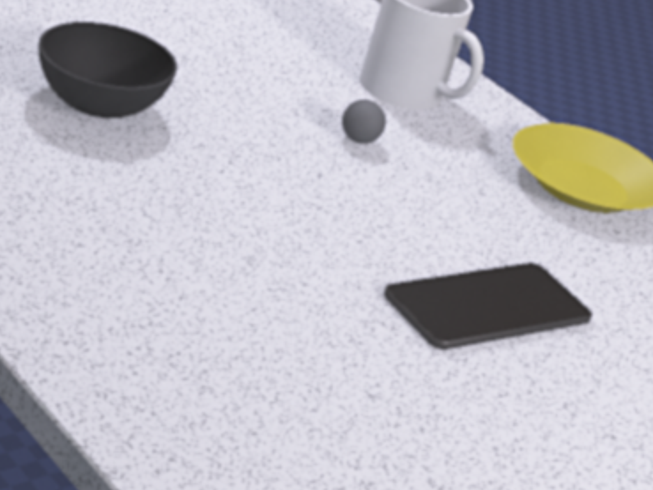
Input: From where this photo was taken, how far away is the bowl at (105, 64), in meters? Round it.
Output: 1.4
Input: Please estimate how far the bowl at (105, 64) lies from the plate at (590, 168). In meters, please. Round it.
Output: 0.5
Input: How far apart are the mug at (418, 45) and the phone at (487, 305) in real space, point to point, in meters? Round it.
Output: 0.3
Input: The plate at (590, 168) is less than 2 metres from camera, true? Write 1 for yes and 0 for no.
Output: 1
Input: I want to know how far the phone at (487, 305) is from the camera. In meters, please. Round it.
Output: 1.3
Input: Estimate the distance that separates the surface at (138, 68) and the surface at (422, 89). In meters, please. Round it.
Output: 0.3
